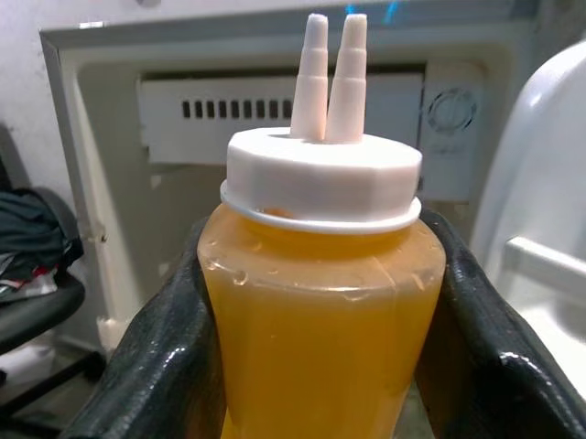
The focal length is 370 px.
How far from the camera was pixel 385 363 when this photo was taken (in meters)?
0.062

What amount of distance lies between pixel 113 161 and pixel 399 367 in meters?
0.413

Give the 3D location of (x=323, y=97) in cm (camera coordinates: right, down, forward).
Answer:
(0.5, -2.1, 6.4)

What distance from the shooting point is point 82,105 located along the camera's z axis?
367 millimetres

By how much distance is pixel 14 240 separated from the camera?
89.6 centimetres

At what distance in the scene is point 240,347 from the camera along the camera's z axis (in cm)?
6.2

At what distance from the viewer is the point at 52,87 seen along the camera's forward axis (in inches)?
13.82

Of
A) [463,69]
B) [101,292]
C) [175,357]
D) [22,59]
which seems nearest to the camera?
[175,357]

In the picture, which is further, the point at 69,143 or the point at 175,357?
the point at 69,143

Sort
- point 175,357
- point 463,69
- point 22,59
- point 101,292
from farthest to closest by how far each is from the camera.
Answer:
point 22,59 → point 101,292 → point 463,69 → point 175,357

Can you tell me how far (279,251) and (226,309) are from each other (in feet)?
0.042

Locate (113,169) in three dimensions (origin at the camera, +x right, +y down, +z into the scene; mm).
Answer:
(-199, -53, 405)

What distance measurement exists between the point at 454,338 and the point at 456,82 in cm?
29.9

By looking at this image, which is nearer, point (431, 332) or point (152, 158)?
point (431, 332)

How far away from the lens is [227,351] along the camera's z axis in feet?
0.207

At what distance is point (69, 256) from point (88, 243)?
676 millimetres

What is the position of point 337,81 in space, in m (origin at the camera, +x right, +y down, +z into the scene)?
(0.008, -0.023, 0.063)

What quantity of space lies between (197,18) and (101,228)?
24.0 centimetres

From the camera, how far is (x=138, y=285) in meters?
0.453

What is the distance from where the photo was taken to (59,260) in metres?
0.944

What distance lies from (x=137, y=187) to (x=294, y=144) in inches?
16.61

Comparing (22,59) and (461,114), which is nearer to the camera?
(461,114)

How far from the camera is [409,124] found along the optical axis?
0.328 m
